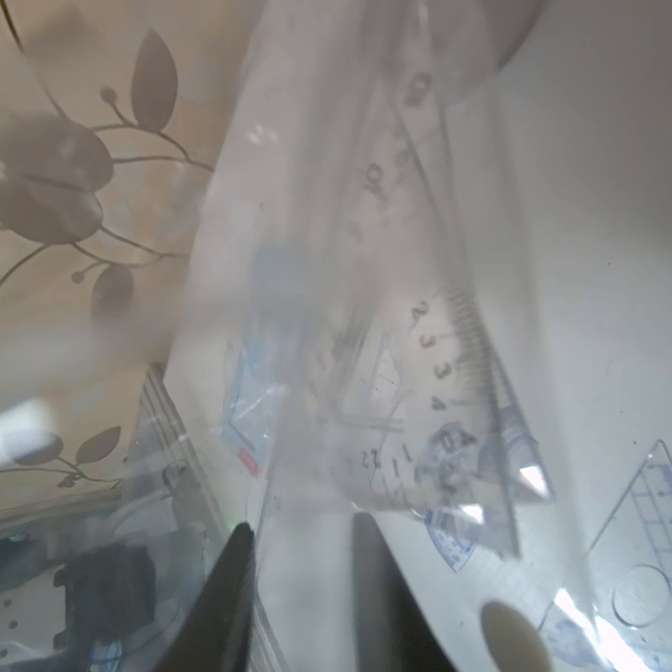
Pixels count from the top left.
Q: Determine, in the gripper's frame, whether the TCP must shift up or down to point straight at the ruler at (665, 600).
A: down
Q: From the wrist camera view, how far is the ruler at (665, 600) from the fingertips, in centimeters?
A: 16.7
